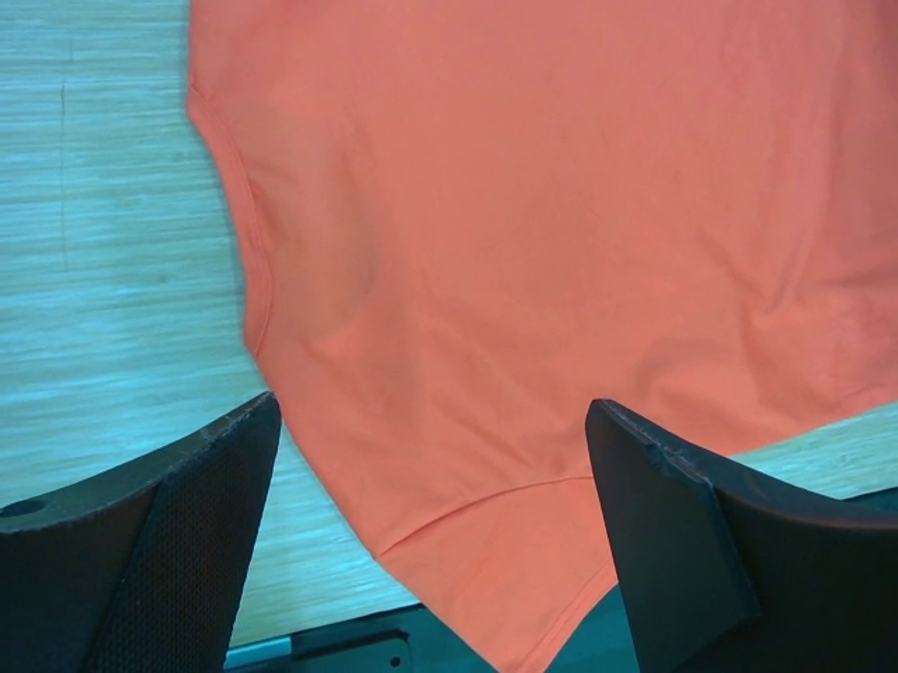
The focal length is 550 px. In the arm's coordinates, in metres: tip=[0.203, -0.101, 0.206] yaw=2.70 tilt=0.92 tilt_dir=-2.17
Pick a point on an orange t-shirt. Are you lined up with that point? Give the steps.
Orange t-shirt: pixel (519, 211)
Going straight down, the gripper lands at: (375, 376)
Offset right in the image ≈ 0.092 m
Offset up in the image ≈ 0.107 m
Image right, in the arm's axes = (cos(yaw), sin(yaw)) = (cos(2.70), sin(2.70)) = (-0.904, 0.427)
Image up, in the arm's axes = (-sin(yaw), cos(yaw)) = (-0.427, -0.904)
Move = offset right × image right + offset up × image up = 0.092 × (-0.904, 0.427) + 0.107 × (-0.427, -0.904) = (-0.129, -0.057) m
Goal = tip + move = (0.203, -0.101) + (-0.129, -0.057) = (0.074, -0.158) m
Length of the move = √((-0.129)² + (-0.057)²) = 0.141 m
Lined up (within 0.02 m)? 0.141 ≥ 0.02, so no
